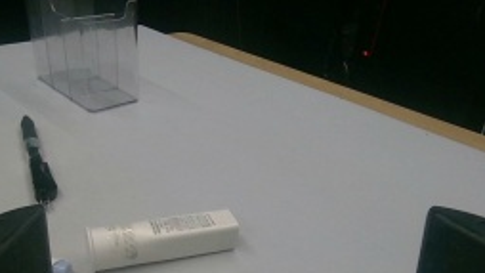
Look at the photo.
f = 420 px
If the white tube @ (188, 235) were exchanged with the black pen @ (44, 182), would the white tube @ (188, 235) have to travel rightward in the camera's view?
=> no
In a swap of the white tube @ (188, 235) and the black pen @ (44, 182), is the black pen @ (44, 182)'s trip across the image toward the left or right?
=> right
